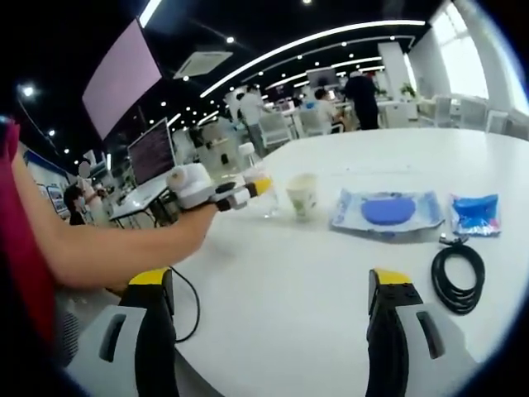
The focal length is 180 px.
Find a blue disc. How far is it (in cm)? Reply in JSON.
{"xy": [393, 211], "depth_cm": 25.2}
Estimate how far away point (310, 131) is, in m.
2.587
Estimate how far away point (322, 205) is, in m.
0.385
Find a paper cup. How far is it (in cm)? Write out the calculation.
Pixel: (302, 186)
Edges: (301, 174), (301, 221)
Apparent span = 221 - 174 = 47 px
Real span ≈ 9.6 cm
Distance from the camera = focal length × real span / apparent span = 180 × 9.6 / 47 = 36.8 cm
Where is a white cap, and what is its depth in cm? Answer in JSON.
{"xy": [246, 149], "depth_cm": 36.1}
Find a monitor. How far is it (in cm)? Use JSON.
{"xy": [151, 152], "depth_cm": 63.9}
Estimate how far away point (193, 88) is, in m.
3.949
